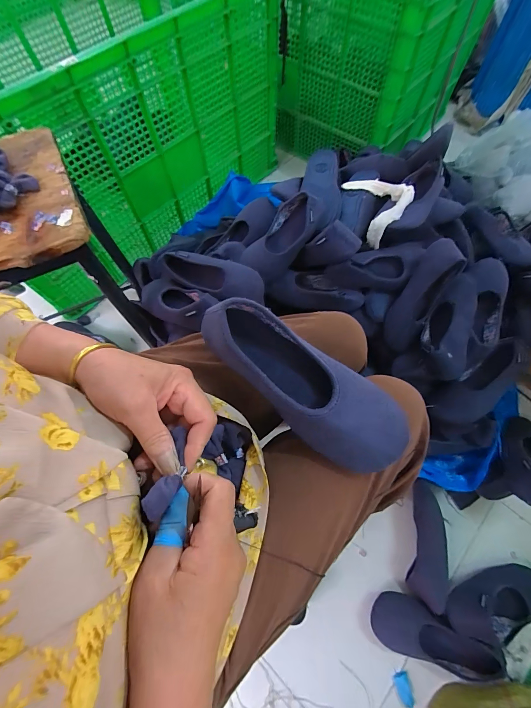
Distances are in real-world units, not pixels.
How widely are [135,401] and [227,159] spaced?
1.099 m

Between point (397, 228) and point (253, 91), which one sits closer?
point (397, 228)

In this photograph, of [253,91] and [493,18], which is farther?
[493,18]

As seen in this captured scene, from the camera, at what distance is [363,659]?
2.058 feet

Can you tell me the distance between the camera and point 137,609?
18.0 centimetres

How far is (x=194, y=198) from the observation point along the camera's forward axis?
3.488 feet

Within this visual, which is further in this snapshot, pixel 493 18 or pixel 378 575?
pixel 493 18

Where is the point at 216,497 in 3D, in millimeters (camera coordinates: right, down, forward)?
(-34, 100, 210)

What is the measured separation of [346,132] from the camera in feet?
3.614

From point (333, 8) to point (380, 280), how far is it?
848 mm

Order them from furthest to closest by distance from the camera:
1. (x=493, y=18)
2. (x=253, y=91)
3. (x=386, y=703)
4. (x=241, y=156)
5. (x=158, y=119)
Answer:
(x=493, y=18), (x=241, y=156), (x=253, y=91), (x=158, y=119), (x=386, y=703)

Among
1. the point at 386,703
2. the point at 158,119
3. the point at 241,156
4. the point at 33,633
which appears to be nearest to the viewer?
the point at 33,633

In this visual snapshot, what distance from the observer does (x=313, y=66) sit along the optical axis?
1.015 m

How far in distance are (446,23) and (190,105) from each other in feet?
2.531

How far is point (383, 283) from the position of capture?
2.286 ft

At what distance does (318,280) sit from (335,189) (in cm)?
20.7

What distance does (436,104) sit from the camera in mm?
1208

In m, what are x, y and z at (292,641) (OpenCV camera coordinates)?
(0.057, 0.617, 0.646)

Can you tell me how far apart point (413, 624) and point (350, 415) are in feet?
2.022

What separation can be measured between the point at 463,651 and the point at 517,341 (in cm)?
63.4

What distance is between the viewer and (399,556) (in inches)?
27.09

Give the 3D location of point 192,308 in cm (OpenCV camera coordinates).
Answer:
(-14.3, -8.9, 58.8)

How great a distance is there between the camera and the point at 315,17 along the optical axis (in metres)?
0.940
